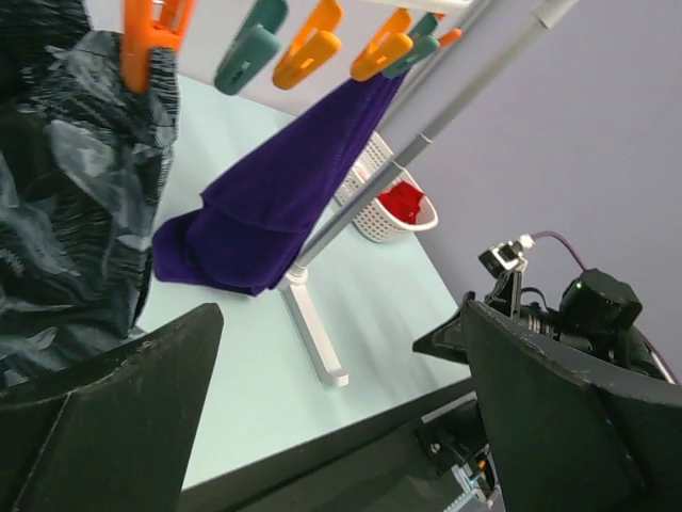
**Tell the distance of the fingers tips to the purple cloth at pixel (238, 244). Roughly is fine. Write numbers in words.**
thirty-seven centimetres

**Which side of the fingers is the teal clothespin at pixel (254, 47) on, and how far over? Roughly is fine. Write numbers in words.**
left by three centimetres

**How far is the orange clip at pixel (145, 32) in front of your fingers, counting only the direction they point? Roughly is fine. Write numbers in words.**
eleven centimetres

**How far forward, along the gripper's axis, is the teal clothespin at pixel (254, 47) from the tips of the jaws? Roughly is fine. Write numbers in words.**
twelve centimetres

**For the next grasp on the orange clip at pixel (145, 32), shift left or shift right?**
left

